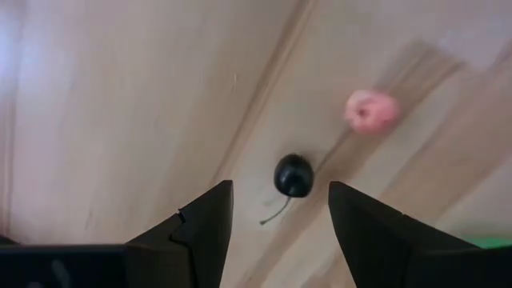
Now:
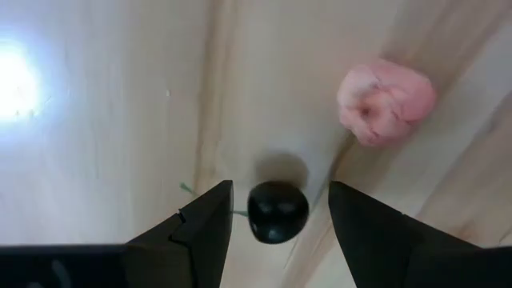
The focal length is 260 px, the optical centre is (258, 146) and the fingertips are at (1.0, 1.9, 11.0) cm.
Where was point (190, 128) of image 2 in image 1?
[240, 109]
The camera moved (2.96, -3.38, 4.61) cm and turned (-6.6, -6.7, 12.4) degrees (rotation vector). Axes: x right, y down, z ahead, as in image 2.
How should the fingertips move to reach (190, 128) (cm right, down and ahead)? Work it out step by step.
In image 1: (240, 109)
Lens distortion: small
With the camera's turn undone = (240, 109) rotated by (6.6, 6.7, -12.4) degrees = (259, 80)
Parallax in x = 259 - 190 = 69 px
Pixels from centre = 259 - 258 = 1 px
Depth = (focal length * move right - pixels from centre * move ahead) / parallax = (260 * 2.96 - 1 * 4.61) / 69 = (769.6 - 4.61) / 69 = 764.99 / 69 = 11.1 cm
Right of the camera = (x - centre x) * depth / focal length = (190 - 258) * 11.1 / 260 = -2.9 cm
Down from the camera = (y - centre y) * depth / focal length = (128 - 146) * 11.1 / 260 = -0.8 cm
Offset = (right, down, depth) - fingertips = (-2.9, -0.8, 11.1) - (1.0, 1.9, 11.0) = (-3.9, -2.7, 0.1) cm
If I closed now, would that point be between the fingertips? no
